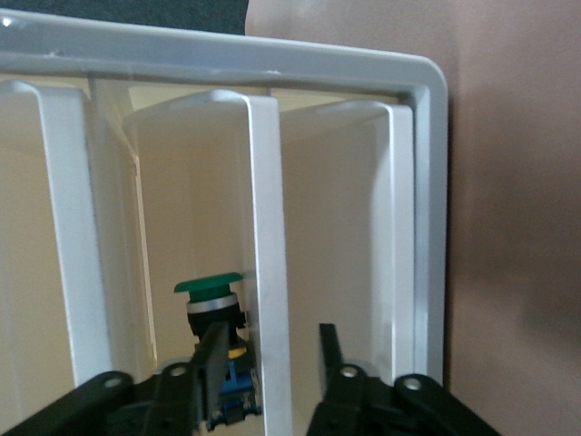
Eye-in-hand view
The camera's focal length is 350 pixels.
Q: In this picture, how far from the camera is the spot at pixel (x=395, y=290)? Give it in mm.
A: 167 mm
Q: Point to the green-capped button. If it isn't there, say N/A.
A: (x=210, y=288)
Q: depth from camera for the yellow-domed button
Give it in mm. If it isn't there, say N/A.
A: N/A
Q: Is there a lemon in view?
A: No
